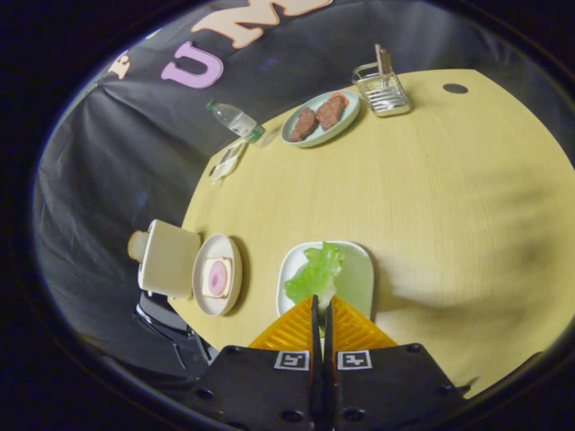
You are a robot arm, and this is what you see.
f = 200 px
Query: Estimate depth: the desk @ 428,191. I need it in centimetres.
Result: ~20.3 centimetres
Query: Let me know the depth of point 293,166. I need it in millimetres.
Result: ~407 millimetres
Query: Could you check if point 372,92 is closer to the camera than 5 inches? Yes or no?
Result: no
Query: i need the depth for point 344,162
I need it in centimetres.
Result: ~31.7 centimetres
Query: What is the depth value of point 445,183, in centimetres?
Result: ~19.0 centimetres
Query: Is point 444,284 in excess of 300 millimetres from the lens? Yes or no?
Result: no
